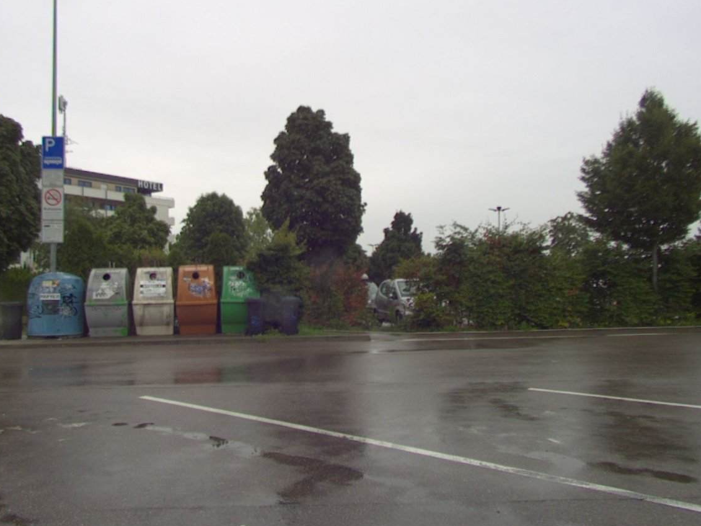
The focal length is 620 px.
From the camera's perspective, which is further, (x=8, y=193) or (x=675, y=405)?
(x=675, y=405)

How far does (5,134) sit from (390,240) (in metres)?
42.3

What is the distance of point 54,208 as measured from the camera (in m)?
16.0

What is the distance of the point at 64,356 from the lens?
12114 mm

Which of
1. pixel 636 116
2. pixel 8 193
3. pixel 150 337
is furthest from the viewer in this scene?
pixel 636 116

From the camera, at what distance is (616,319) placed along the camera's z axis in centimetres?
1809

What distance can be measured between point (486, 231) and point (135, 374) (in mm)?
10359

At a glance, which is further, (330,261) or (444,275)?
(330,261)

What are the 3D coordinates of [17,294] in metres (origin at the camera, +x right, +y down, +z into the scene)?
(-21.65, 2.01, 37.84)

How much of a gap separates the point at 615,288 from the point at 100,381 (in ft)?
46.1

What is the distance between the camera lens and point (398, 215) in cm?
5824

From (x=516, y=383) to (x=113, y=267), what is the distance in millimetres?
11145

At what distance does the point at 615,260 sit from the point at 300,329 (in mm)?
8988

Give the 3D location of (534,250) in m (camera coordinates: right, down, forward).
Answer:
(5.02, -0.33, 17.95)

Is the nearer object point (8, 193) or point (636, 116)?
point (8, 193)

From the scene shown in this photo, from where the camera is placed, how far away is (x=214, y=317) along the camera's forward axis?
593 inches

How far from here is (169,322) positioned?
14.9 metres

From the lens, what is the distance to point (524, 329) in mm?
17407

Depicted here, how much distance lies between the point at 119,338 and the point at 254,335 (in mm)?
3391

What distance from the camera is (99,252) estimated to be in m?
16.5

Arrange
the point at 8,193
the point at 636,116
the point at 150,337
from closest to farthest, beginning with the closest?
the point at 150,337, the point at 8,193, the point at 636,116

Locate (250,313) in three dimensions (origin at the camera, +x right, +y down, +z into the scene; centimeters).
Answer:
(-241, 117, 1459)

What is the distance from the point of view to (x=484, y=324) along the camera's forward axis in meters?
17.2
